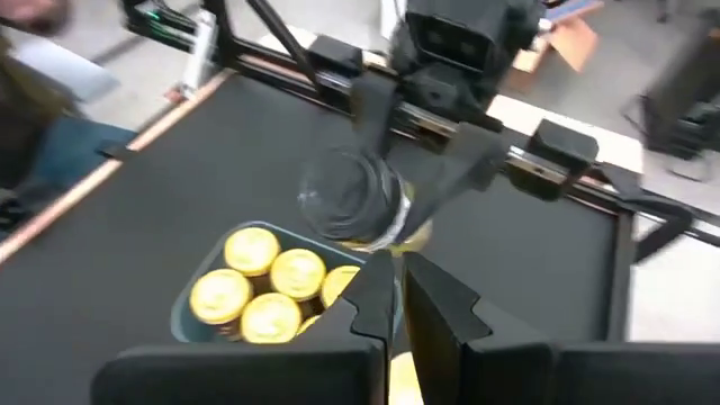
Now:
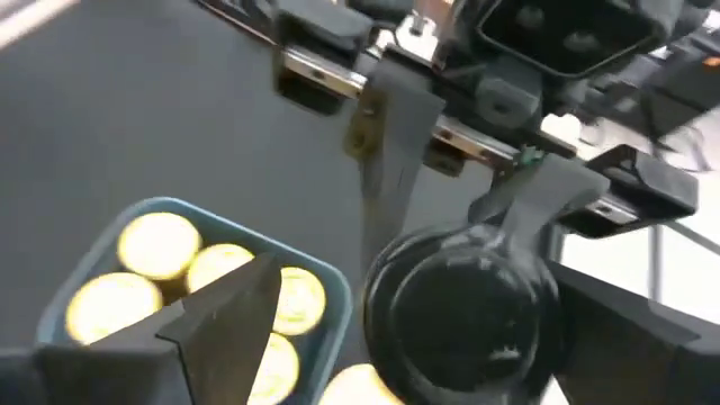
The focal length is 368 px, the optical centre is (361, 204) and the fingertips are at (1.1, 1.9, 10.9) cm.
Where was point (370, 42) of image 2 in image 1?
[361, 62]
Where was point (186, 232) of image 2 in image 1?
[269, 239]
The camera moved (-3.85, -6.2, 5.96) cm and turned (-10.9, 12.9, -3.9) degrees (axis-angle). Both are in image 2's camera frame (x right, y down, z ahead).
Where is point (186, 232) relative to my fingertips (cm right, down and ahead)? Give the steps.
Match in image 1: (269, 239)
Lens distortion: small
Corrected for the turn = (269, 239) rotated by (10.9, -12.9, 3.9) degrees = (174, 159)
Parallax in y = 159 - 232 = -73 px
Pixels from centre = 159 - 204 = -45 px
Depth = (focal length * move down - pixels from centre * move ahead) / parallax = (368 * (-6.2) - (-45) * 5.96) / (-73) = (-2281.6 - (-268.2)) / (-73) = -2013.4 / (-73) = 27.6 cm
Right of the camera = (x - centre x) * depth / focal length = (186 - 361) * 27.6 / 368 = -13.1 cm
Down from the camera = (y - centre y) * depth / focal length = (232 - 204) * 27.6 / 368 = 2.1 cm
Offset = (right, down, depth) - fingertips = (-13.1, 2.1, 27.6) - (1.1, 1.9, 10.9) = (-14.2, 0.2, 16.7) cm
Would the fingertips close on that exact spot? no
